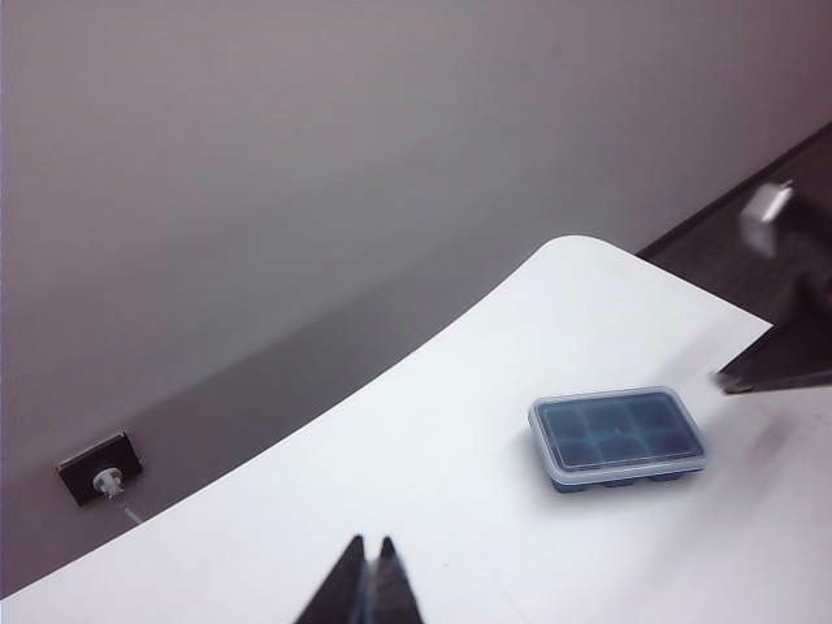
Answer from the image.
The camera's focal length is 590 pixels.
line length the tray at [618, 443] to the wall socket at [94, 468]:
68.0 centimeters
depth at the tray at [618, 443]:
40.7 centimeters
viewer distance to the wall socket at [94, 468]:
77.1 centimeters
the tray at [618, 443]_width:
6.9 centimeters
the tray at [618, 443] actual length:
11.5 centimeters
